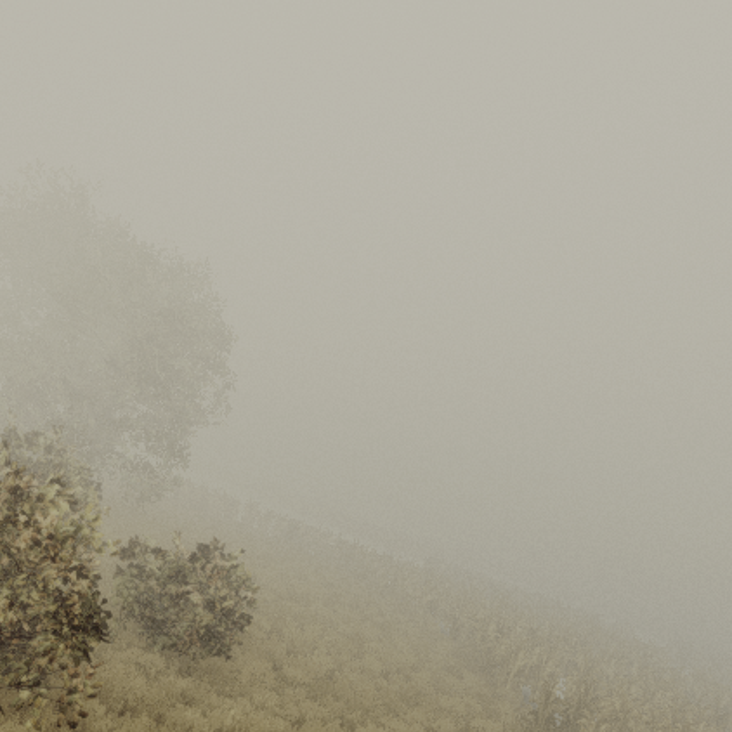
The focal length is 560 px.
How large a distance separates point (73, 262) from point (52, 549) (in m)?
23.0

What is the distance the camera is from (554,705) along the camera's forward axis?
1337 centimetres

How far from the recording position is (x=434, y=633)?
2099 cm

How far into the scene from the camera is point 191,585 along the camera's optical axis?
1057cm

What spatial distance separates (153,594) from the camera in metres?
10.6

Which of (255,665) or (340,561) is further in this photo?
(340,561)

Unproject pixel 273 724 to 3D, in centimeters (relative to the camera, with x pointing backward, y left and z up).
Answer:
(-896, 162, -625)

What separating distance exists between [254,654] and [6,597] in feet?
23.1

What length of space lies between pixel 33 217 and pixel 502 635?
97.1 feet

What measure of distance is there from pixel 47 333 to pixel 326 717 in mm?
26277

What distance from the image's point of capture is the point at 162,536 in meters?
20.2

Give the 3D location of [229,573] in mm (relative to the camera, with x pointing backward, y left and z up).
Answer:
(-12073, 3157, -4799)

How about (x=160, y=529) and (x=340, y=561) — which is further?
(x=340, y=561)

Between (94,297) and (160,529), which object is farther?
(94,297)

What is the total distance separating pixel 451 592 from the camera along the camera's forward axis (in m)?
28.4

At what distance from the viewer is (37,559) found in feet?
19.5

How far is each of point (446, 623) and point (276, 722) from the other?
17.4m

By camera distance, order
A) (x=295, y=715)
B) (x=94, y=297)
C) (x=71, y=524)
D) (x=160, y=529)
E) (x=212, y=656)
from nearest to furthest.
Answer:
(x=71, y=524) < (x=295, y=715) < (x=212, y=656) < (x=160, y=529) < (x=94, y=297)

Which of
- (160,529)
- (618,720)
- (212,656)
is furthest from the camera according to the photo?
(160,529)

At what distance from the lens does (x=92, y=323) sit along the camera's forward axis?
23.8 m

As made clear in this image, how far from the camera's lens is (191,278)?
84.0 ft

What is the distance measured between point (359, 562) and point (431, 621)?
8897 mm

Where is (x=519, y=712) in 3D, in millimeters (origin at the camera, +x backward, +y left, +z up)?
(-15273, -4226, -9735)
